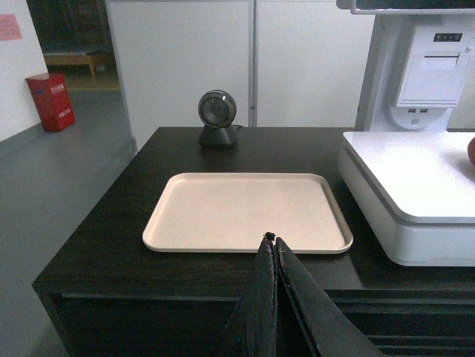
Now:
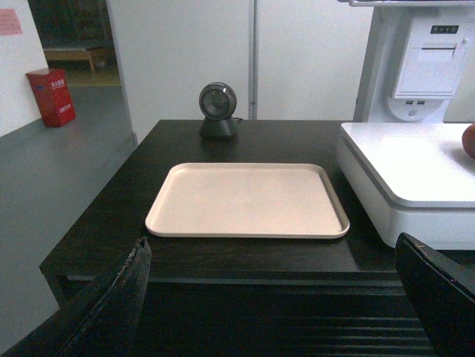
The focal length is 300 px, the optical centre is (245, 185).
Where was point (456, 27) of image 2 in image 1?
[460, 35]
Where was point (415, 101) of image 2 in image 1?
[418, 109]
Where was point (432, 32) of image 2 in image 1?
[435, 40]
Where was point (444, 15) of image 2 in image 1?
[447, 23]
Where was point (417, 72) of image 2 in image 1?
[420, 80]
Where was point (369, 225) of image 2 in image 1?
[373, 239]
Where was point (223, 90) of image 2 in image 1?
[223, 98]
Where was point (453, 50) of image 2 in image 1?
[457, 58]
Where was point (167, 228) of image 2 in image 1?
[165, 243]
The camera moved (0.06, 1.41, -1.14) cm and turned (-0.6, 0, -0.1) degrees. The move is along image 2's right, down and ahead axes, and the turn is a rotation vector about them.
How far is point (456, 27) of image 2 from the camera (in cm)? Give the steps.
Match in image 1: (460, 35)
Lens distortion: small
With the camera's turn undone = (460, 35) rotated by (0.6, 0, 0.1) degrees = (461, 31)
Shift in x = 461 - 456 = 5 px, too small to triangulate
Depth ≈ 53.8 cm
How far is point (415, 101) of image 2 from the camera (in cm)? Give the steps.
Match in image 1: (418, 109)
Lens distortion: small
With the camera's turn undone = (418, 109) rotated by (0.6, 0, 0.1) degrees = (419, 106)
Shift in y = 106 - 101 = 5 px, too small to triangulate
Depth ≈ 62.4 cm
